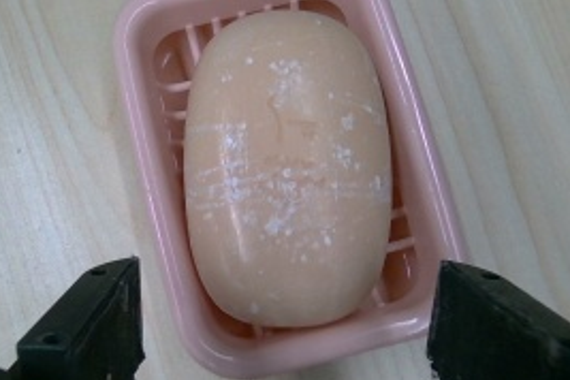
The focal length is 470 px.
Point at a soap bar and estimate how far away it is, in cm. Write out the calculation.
Location: (287, 129)
Edges: (184, 168), (389, 168)
Size in pixels = 389 − 184 = 205 px
Actual size ≈ 5.6 cm
Depth = focal length × actual size / size in pixels = 470 × 5.6 / 205 = 12.8 cm
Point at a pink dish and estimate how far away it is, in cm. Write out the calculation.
Location: (167, 26)
Edges: (147, 200), (428, 130)
Size in pixels = √((428 − 147)² + (200 − 130)²) = 290 px
Actual size ≈ 8.5 cm
Depth = focal length × actual size / size in pixels = 470 × 8.5 / 290 = 13.8 cm
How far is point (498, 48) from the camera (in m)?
0.171
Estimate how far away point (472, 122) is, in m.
0.169
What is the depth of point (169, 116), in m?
0.141
